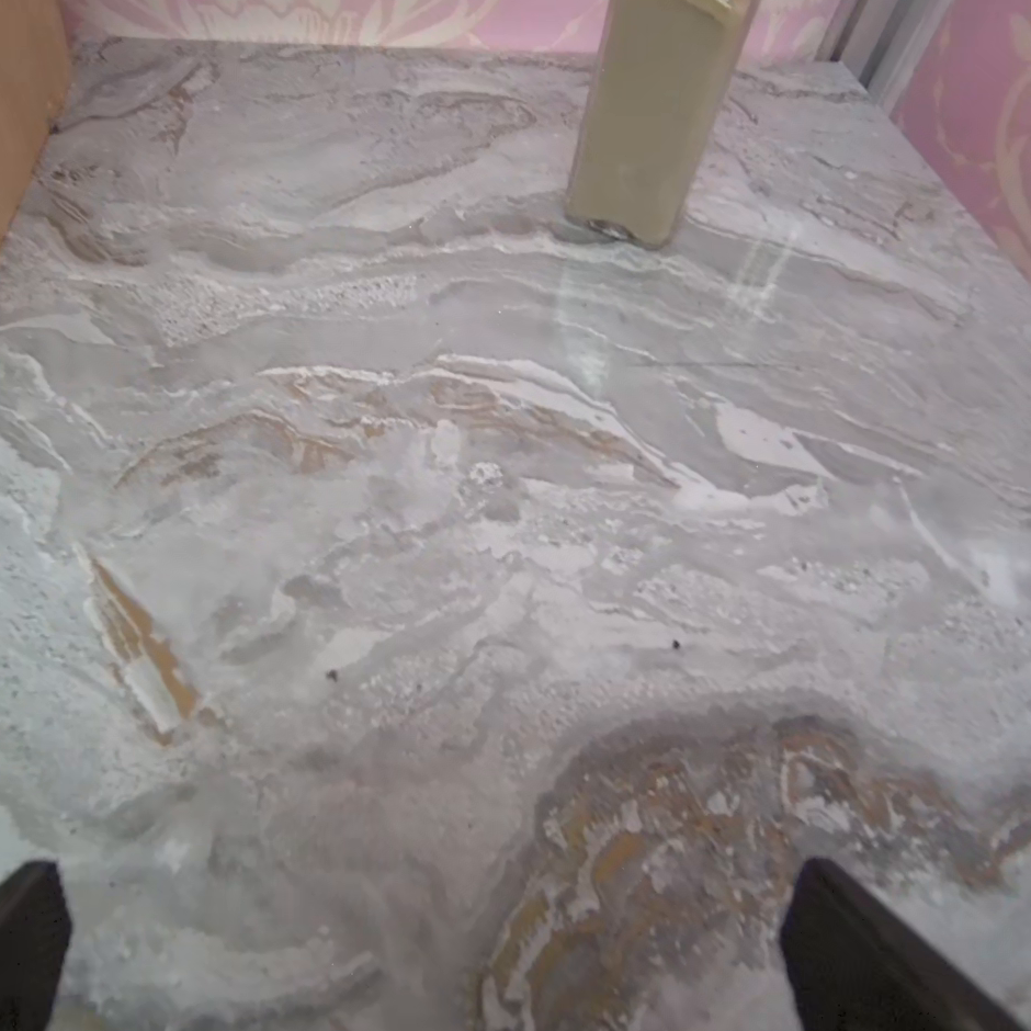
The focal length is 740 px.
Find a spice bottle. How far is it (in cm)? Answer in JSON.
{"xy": [659, 64], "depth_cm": 23.8}
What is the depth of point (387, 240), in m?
0.281
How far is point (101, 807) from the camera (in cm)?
15.8
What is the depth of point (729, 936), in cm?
15.2
